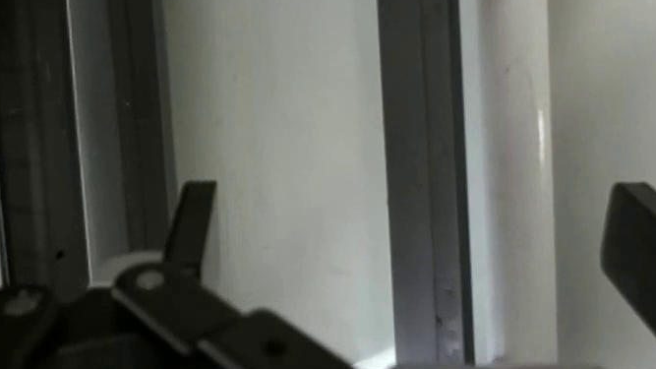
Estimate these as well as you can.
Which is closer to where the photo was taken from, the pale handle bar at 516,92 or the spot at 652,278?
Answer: spot at 652,278
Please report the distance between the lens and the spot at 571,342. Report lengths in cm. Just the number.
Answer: 26.8
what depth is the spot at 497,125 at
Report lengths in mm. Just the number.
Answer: 228
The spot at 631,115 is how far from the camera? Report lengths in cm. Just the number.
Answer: 24.5
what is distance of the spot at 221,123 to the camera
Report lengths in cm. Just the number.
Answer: 32.8
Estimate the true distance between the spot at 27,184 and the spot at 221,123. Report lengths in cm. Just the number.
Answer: 12.7
